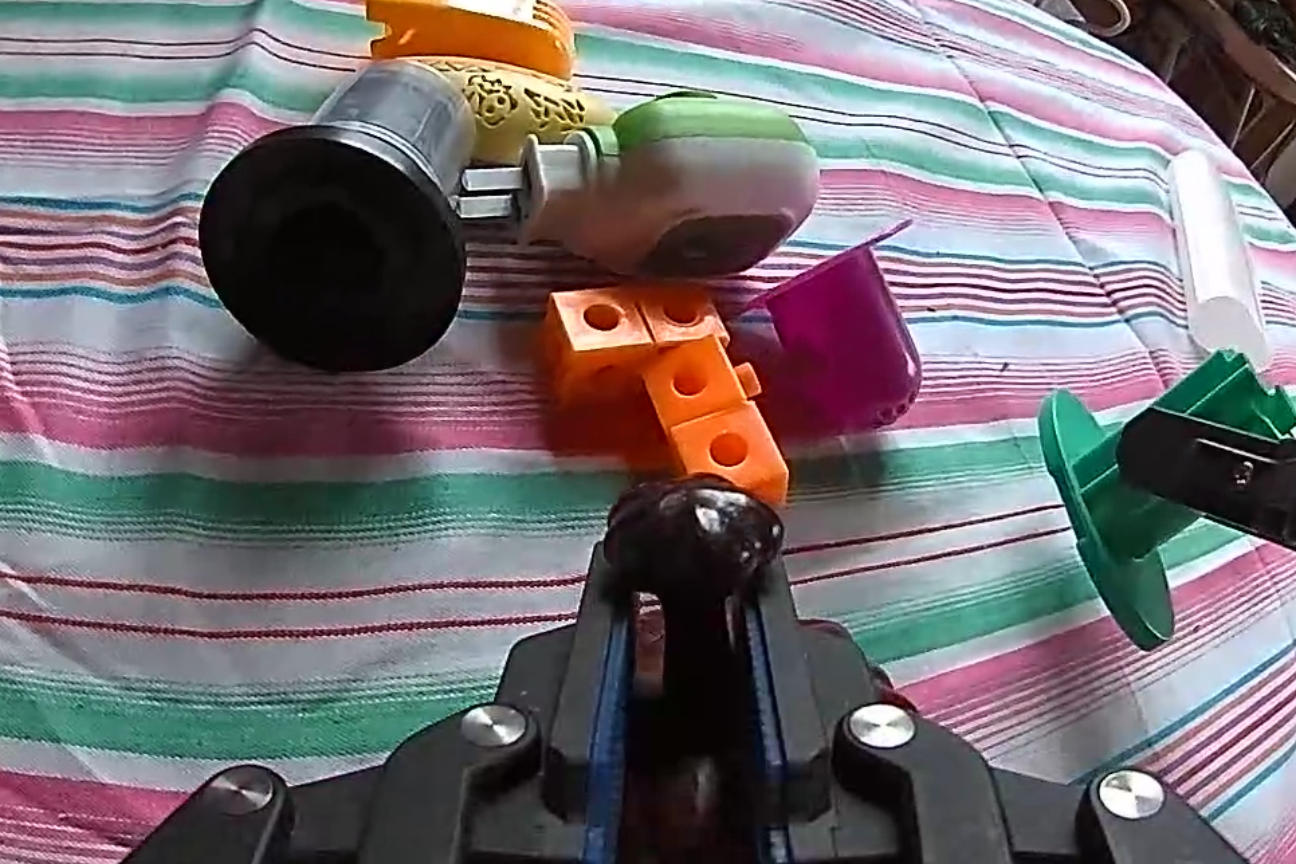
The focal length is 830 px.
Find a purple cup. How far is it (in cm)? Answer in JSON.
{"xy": [839, 336], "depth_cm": 20.1}
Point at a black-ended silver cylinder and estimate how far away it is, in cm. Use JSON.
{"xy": [329, 242], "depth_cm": 15.5}
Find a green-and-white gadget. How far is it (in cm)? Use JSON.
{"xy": [691, 188], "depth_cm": 19.3}
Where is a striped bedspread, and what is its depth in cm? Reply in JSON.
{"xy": [34, 483], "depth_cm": 12.7}
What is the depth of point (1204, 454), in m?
0.146
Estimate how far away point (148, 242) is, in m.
0.172
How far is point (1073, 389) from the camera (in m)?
0.265
